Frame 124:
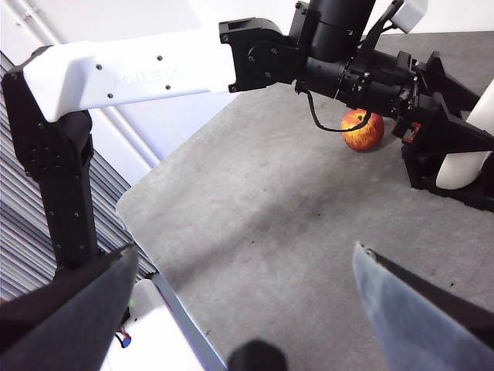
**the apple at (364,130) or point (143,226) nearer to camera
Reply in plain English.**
Of point (143,226) and the apple at (364,130), the one nearer the lens is the apple at (364,130).

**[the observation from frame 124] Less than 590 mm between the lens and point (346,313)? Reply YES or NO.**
YES

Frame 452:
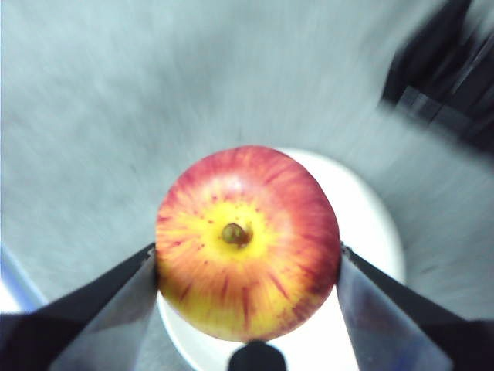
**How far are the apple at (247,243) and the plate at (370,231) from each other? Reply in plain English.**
Going straight from the apple at (247,243) to the plate at (370,231) covers 209 mm.

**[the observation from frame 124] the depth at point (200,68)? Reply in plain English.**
The picture puts point (200,68) at a depth of 327 mm.

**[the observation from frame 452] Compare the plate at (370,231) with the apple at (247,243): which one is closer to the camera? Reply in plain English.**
Between the plate at (370,231) and the apple at (247,243), the one more in the foreground is the apple.

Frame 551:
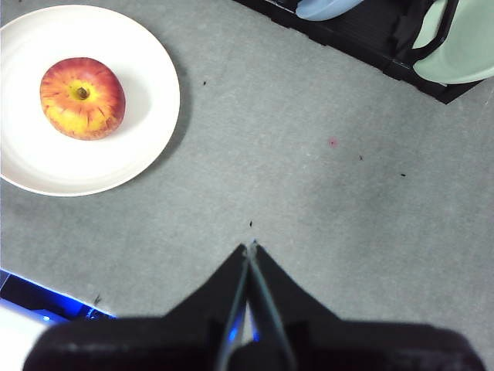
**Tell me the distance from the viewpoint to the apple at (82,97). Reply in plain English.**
The estimated depth of the apple at (82,97) from the camera is 314 mm.

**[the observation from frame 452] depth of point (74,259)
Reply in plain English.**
Measured from the camera, point (74,259) is 347 mm away.

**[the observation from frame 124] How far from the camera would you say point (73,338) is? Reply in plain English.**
The camera sees point (73,338) at a depth of 87 mm.

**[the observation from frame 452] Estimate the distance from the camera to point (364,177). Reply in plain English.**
Point (364,177) has a depth from the camera of 319 mm.

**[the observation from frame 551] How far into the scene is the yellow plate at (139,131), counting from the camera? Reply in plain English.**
The depth of the yellow plate at (139,131) is 367 mm.

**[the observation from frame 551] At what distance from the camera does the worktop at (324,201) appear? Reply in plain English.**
The estimated depth of the worktop at (324,201) from the camera is 385 mm.

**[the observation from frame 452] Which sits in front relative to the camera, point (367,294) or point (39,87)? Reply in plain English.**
For point (367,294) versus point (39,87), closer to the camera is point (367,294).

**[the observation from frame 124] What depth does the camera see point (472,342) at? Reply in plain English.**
The camera's distance to point (472,342) comes out to 75 mm.

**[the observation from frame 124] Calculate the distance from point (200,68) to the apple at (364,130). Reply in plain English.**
distance from point (200,68) to the apple at (364,130) is roughly 335 mm

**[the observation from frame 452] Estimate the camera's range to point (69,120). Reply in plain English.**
The estimated depth of point (69,120) from the camera is 404 mm.

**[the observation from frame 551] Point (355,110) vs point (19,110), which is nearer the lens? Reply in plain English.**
Of point (19,110) and point (355,110), the one nearer the lens is point (19,110).

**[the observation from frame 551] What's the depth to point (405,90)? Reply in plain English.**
The estimated depth of point (405,90) from the camera is 428 mm.

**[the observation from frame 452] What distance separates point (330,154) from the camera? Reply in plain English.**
The z-distance from the camera to point (330,154) is 331 mm.

